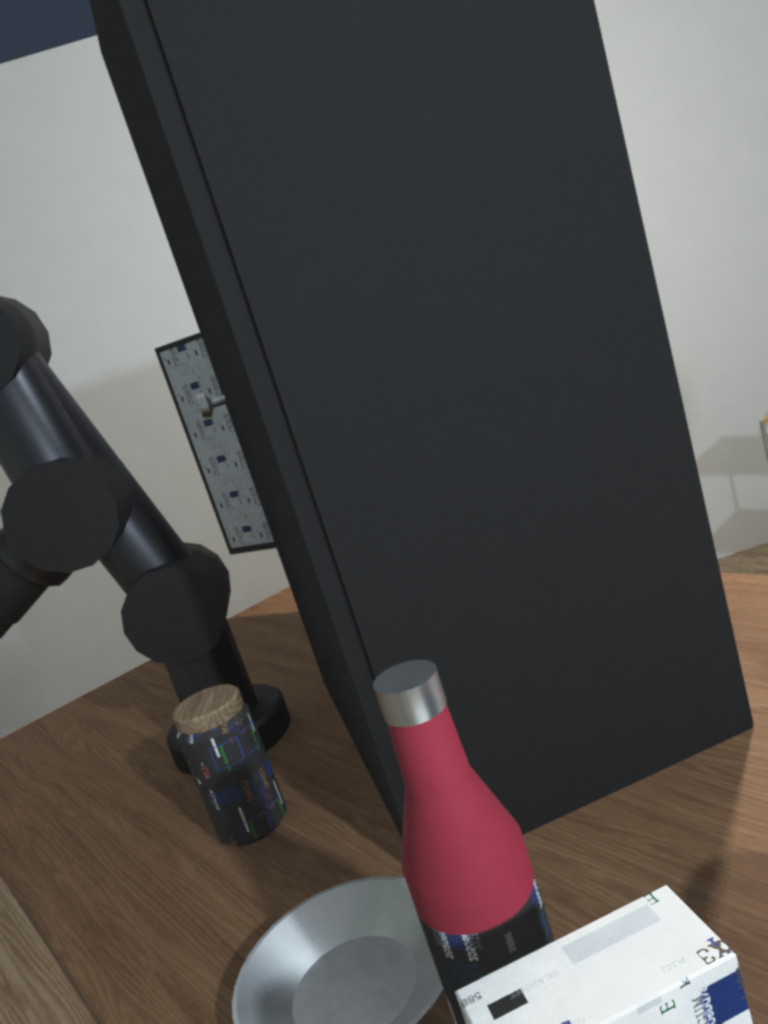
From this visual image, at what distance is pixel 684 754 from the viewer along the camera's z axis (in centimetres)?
61.9

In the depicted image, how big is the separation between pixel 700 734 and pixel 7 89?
3024 mm

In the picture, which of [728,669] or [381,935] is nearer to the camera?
[381,935]

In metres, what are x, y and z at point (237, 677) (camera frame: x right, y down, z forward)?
(-0.155, 0.175, 0.850)

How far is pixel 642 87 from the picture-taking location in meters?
2.922

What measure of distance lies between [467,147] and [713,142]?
2973 millimetres

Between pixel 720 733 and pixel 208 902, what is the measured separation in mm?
421

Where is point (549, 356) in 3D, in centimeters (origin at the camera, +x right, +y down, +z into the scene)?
(11.2, -10.5, 54.2)

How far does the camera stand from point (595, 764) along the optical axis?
600 millimetres

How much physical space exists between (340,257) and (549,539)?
236 millimetres

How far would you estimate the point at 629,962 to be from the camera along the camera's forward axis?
0.882 feet

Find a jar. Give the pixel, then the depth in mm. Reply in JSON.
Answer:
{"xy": [229, 765], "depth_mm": 667}

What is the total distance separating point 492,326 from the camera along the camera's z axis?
0.529 m

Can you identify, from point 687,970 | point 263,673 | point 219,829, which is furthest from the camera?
point 263,673

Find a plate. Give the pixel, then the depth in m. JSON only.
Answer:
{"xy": [341, 961], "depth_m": 0.523}

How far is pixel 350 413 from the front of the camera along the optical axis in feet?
1.685

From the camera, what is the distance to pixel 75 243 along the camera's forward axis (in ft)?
9.256

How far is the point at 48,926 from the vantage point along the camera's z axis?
66.4 cm

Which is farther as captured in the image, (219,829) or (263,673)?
(263,673)
